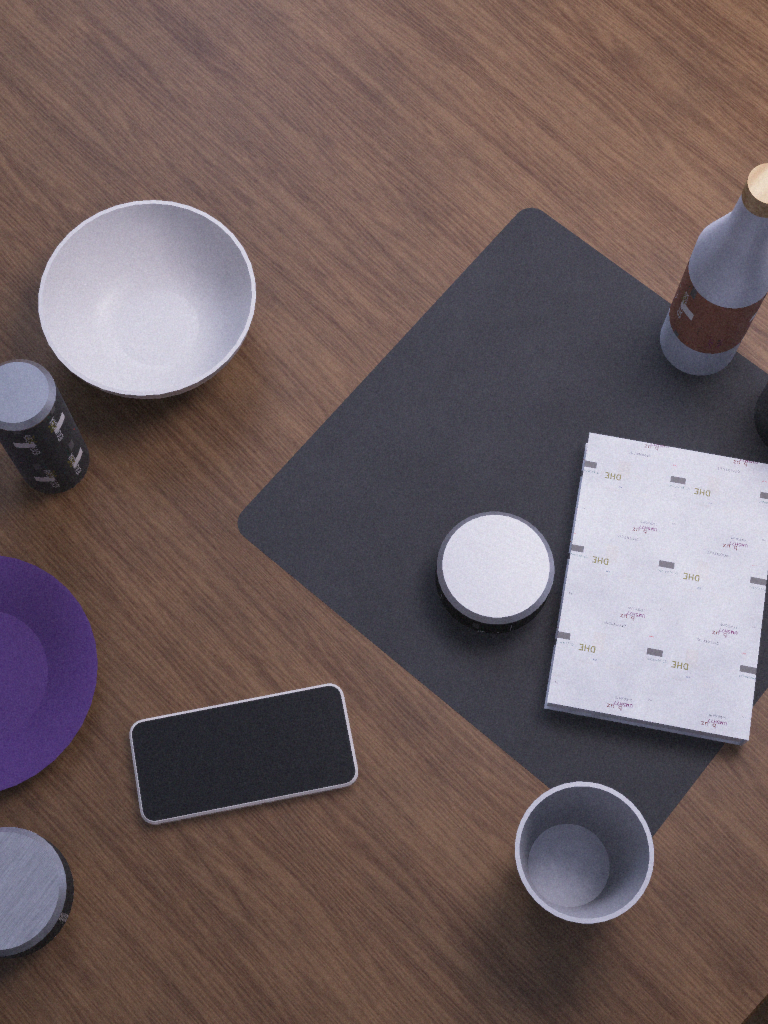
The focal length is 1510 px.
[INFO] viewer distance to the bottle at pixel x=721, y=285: 104 centimeters.
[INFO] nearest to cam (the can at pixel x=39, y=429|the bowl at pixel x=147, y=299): The can.
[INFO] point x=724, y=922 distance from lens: 104 centimeters.
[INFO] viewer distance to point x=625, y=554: 110 centimeters.
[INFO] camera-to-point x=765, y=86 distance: 126 centimeters.
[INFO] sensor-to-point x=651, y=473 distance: 112 centimeters.
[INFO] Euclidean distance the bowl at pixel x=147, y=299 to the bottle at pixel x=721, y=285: 44 centimeters.
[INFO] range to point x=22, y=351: 117 centimeters.
